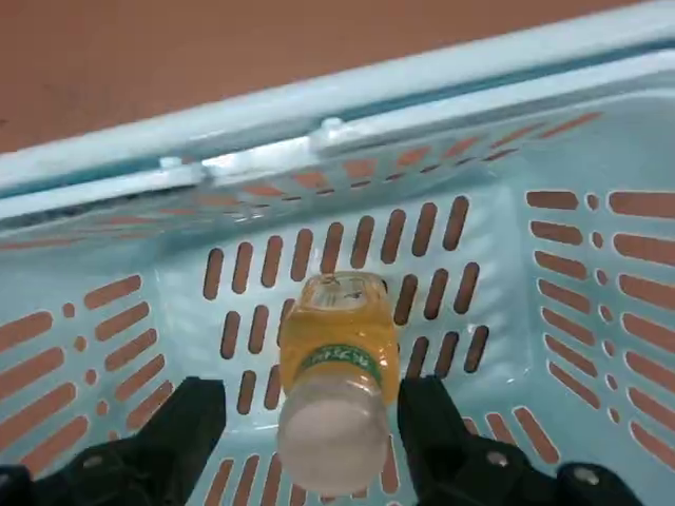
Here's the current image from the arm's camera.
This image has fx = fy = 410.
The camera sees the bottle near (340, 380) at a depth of 0.150 meters.
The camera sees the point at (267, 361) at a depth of 0.305 meters.
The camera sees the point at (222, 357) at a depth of 0.304 meters.
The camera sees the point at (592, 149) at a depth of 0.175 meters.
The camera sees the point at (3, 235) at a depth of 0.126 meters.
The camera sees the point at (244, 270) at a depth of 0.292 meters.
